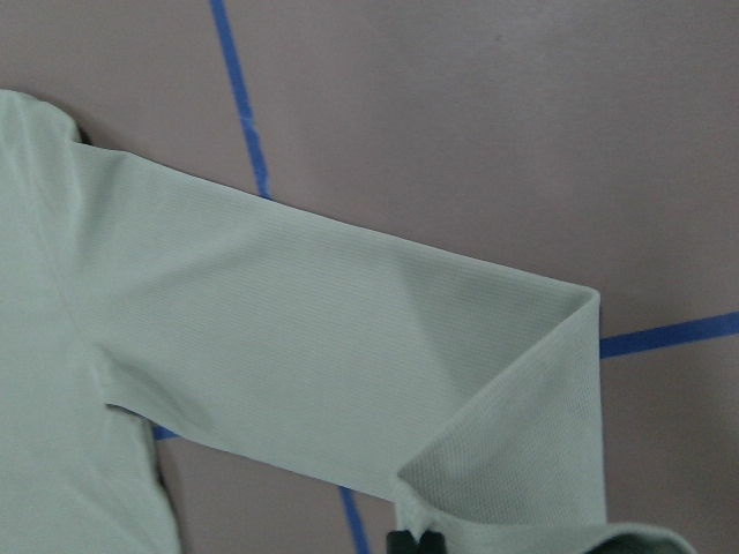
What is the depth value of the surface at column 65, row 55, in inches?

15.1 inches, roughly.

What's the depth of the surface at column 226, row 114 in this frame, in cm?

Its depth is about 33.7 centimetres.

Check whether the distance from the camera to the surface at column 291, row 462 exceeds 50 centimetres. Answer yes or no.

no

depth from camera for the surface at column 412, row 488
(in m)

Depth: 0.176 metres.

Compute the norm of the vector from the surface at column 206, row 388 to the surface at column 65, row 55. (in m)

That's roughly 0.260 metres.

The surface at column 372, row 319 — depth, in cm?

It's about 31.0 centimetres away.

